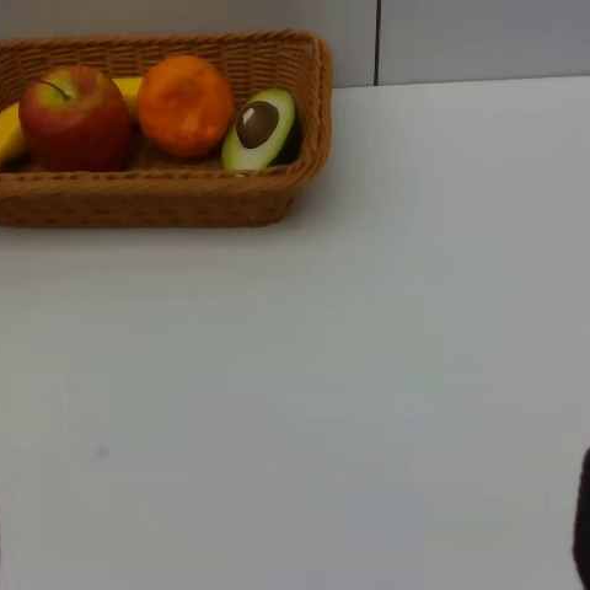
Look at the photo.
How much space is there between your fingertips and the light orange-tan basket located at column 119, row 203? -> 42.5 centimeters
